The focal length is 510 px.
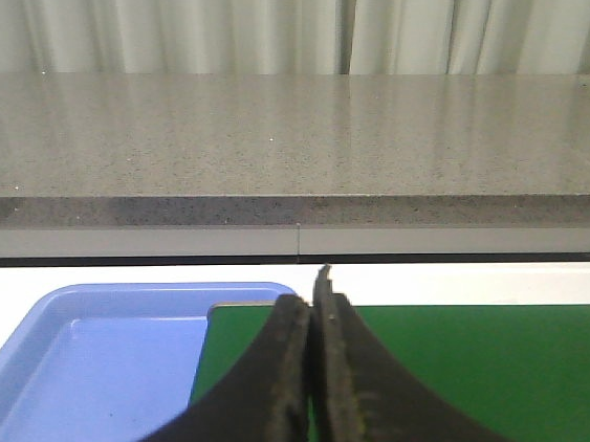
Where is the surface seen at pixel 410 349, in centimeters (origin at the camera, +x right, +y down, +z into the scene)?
(9.0, 10.0, 40.2)

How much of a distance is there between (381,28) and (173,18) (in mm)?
445

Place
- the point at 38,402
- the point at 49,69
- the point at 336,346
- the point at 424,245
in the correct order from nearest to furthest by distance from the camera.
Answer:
the point at 336,346 → the point at 38,402 → the point at 424,245 → the point at 49,69

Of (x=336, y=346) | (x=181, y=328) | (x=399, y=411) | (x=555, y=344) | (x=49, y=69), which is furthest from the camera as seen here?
(x=49, y=69)

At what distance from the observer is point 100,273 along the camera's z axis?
621 mm

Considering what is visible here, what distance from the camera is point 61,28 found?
1.10 meters

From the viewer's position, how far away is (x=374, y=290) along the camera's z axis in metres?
0.58

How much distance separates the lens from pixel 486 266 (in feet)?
2.04

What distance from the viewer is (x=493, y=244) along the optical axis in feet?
2.04

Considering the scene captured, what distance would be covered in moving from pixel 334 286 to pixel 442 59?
2.422 ft

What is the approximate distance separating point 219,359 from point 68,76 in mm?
947

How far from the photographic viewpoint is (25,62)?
44.94 inches

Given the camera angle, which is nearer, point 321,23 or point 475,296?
point 475,296

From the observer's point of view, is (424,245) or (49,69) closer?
(424,245)

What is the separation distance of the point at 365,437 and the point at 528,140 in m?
0.77

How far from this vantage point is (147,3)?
3.533ft

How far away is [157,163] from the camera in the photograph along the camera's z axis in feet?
2.23

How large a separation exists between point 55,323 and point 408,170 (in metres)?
0.43

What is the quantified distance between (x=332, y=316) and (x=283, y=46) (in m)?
1.10

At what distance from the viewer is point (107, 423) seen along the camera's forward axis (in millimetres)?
428

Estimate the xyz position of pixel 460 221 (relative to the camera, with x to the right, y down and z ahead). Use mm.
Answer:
(195, 1, 601)

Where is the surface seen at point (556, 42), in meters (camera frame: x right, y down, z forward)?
(0.574, -0.392, 1.109)

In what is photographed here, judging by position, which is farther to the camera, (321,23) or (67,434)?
(321,23)
